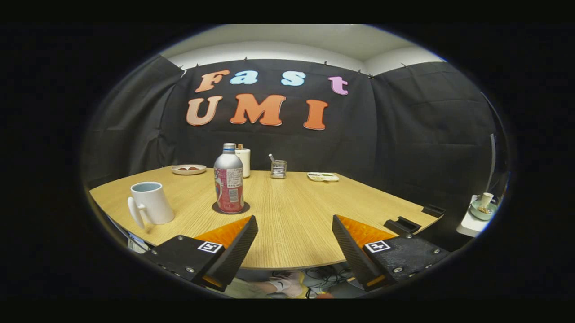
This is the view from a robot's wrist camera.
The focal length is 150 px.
Question: Find which of point <225, 65> and the dark round coaster lies farther from the camera.
Answer: point <225, 65>

Question: Which one is closer to the lens, point <242, 196> or point <356, 250>, in this image?
Answer: point <356, 250>

